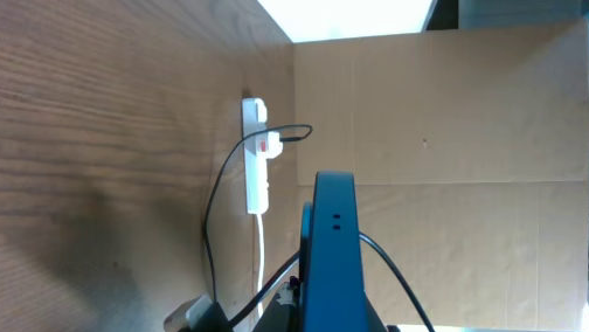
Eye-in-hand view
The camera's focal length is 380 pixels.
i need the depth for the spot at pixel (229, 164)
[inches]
That's 24.5 inches.
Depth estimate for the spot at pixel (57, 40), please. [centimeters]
Roughly 29.6 centimeters.
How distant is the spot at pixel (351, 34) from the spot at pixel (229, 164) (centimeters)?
That's roughly 59.8 centimeters.
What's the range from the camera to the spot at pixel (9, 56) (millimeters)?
I'd say 259 millimeters.
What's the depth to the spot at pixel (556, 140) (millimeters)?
Around 921 millimeters.
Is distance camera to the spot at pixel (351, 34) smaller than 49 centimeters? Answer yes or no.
No.
